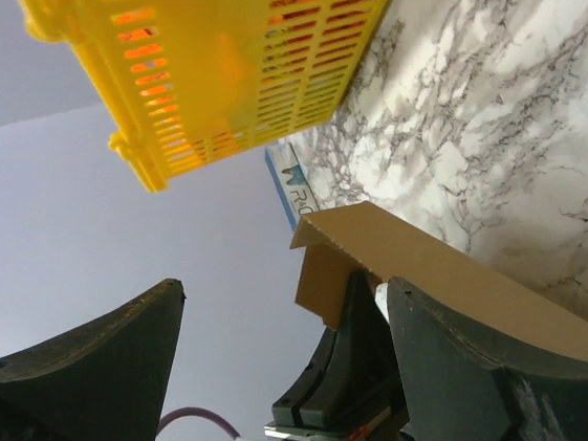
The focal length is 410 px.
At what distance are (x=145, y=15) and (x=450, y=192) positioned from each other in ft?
0.812

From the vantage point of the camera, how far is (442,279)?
0.660 ft

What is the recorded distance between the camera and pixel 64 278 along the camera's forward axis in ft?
2.592

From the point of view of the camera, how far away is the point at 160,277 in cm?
81.9

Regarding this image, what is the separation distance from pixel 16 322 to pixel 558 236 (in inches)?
34.28

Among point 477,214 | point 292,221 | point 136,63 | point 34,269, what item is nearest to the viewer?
point 136,63

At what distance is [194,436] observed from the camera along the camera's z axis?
0.759 meters

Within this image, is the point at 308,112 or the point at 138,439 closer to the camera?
the point at 138,439

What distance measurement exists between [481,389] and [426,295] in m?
0.052

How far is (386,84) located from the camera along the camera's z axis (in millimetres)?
380

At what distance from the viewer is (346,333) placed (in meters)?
0.291

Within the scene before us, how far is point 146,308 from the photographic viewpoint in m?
0.113

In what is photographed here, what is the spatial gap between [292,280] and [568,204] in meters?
0.669

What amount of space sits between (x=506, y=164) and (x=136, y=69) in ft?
0.826

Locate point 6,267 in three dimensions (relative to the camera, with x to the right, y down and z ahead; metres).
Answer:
(-0.544, 0.089, 0.777)

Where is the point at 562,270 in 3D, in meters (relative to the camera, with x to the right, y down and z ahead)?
(0.157, 0.029, 0.235)

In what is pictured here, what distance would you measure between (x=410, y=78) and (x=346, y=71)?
0.287 ft

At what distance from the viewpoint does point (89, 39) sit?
0.230m

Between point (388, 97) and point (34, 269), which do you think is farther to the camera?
point (34, 269)

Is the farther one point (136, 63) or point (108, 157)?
point (108, 157)

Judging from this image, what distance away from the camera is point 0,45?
2.083ft

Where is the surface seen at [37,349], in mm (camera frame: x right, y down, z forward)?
(-54, 27, 86)

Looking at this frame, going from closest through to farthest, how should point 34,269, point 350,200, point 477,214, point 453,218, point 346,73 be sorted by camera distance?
1. point 477,214
2. point 453,218
3. point 346,73
4. point 350,200
5. point 34,269
